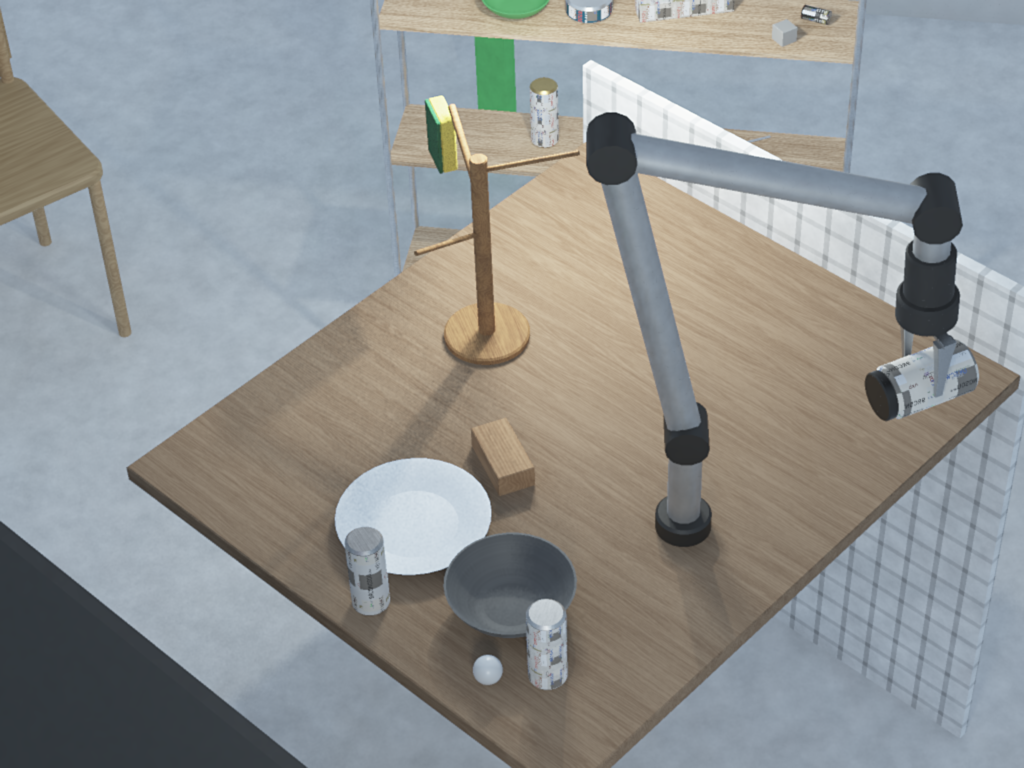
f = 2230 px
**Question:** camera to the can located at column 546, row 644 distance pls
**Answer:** Measured from the camera, the can located at column 546, row 644 is 2.92m away.

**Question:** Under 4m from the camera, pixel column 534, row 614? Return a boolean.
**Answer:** True

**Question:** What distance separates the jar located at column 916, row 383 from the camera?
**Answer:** The picture puts the jar located at column 916, row 383 at a depth of 2.94m.

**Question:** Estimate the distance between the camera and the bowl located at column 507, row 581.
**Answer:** Looking through the camera, the bowl located at column 507, row 581 is about 3.13m away.

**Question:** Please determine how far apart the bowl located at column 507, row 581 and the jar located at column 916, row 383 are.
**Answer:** The estimated distance from the jar located at column 916, row 383 to the bowl located at column 507, row 581 is 0.64m.

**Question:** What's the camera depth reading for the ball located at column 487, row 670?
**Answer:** In this image, the depth of the ball located at column 487, row 670 is roughly 2.98m.

